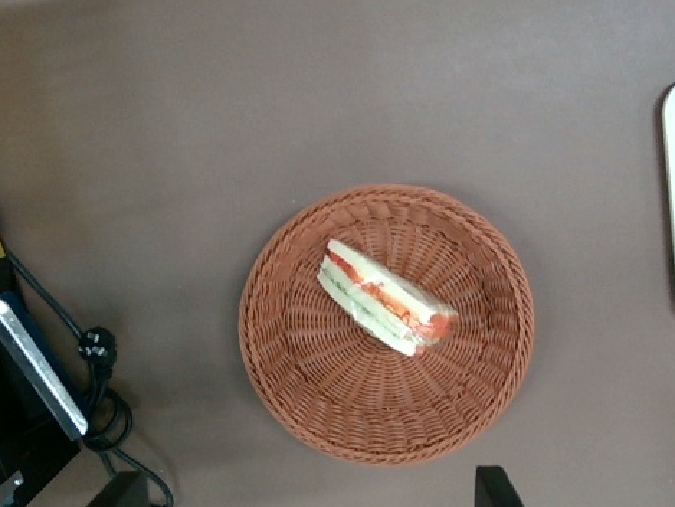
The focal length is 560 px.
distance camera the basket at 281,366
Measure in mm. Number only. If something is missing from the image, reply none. 595
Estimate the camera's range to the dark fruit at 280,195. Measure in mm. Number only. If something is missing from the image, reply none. none
